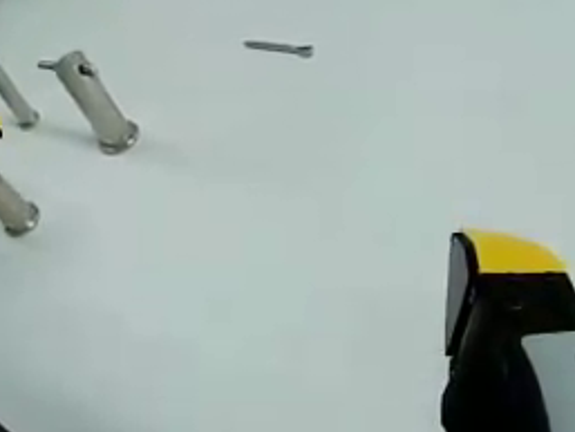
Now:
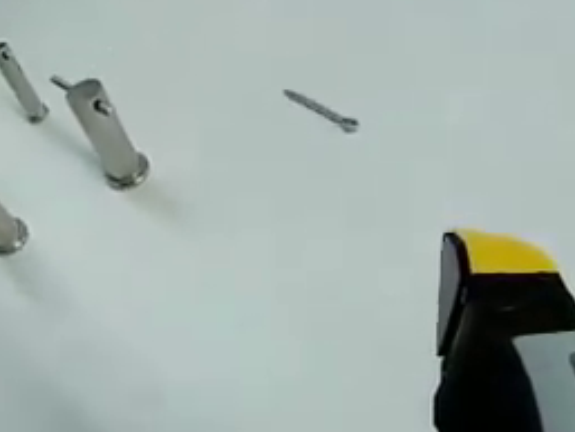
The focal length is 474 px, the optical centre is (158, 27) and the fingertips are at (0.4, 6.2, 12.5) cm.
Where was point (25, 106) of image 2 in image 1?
[17, 114]
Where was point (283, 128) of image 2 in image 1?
[249, 71]
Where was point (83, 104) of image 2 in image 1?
[69, 71]
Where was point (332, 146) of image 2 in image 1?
[295, 79]
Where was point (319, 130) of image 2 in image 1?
[281, 66]
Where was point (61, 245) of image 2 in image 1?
[68, 216]
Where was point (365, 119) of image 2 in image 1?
[318, 44]
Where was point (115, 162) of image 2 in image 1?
[106, 129]
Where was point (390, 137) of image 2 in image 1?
[344, 55]
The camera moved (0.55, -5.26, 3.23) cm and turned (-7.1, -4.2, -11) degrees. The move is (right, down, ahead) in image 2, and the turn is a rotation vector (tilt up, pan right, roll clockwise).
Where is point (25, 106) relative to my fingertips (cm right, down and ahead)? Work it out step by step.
Same point in image 1: (17, 114)
Lens distortion: small
With the camera's turn undone = (17, 114) rotated by (7.1, 4.2, 11) degrees = (47, 29)
Disparity in y = 29 − 106 = -77 px
Pixels from centre = 29 − 27 = 2 px
Depth = (focal length × move down − pixels from centre × move ahead) ÷ disparity = (474 × (-5.26) − 2 × 3.23) ÷ (-77) = (-2493.24 − 6.46) ÷ (-77) = -2499.7 ÷ (-77) = 32.5 cm
Right of the camera ≈ -9.4 cm
Down from the camera ≈ 5.6 cm
From the fingertips = (right, down, depth) − fingertips = (-9.4, 5.6, 32.5) − (0.4, 6.2, 12.5) = (-9.8, -0.6, 20.0) cm
Between the fingers? no
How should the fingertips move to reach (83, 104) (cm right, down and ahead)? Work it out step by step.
Same point in image 1: (69, 71)
Lens distortion: small
With the camera's turn undone = (69, 71) rotated by (7.1, 4.2, 11) degrees = (103, -2)
Disparity in y = -2 − 104 = -106 px
Pixels from centre = -2 − 27 = -29 px
Depth = (focal length × move down − pixels from centre × move ahead) ÷ disparity = (474 × (-5.26) − (-29) × 3.23) ÷ (-106) = (-2493.24 − (-93.67)) ÷ (-106) = -2399.57 ÷ (-106) = 22.6 cm
Right of the camera = (x − centre x) × depth ÷ focal length = (83 − 158) × 22.6 ÷ 474 = -3.6 cm
Down from the camera = (y − centre y) × depth ÷ focal length = (104 − 27) × 22.6 ÷ 474 = 3.7 cm
From the fingertips = (right, down, depth) − fingertips = (-3.6, 3.7, 22.6) − (0.4, 6.2, 12.5) = (-4.0, -2.5, 10.1) cm
Between the fingers? no
